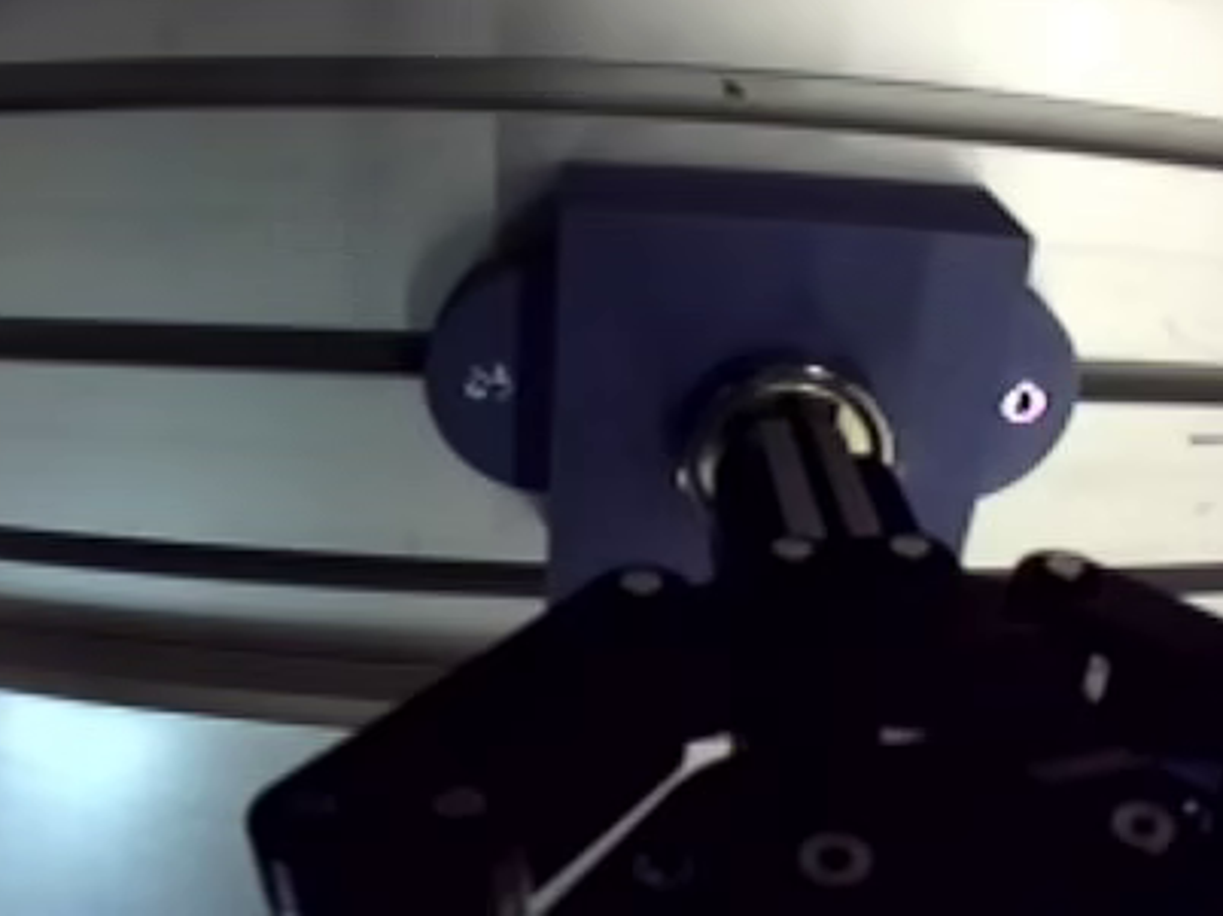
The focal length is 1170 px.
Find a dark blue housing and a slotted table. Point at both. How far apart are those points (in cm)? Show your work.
Dark blue housing: at (616, 321), depth ≈ 17.9 cm
Slotted table: at (68, 168), depth ≈ 19.3 cm
Offset across the image ≈ 10.1 cm
Depth offset = 19.3 − 17.9 = 1.4 cm
Distance = √(offset across the image² + depth offset²) = √(10.1² + 1.4²) = 10.2 cm
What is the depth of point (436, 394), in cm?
20.2
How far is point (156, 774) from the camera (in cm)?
24.2
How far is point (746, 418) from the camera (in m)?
0.178
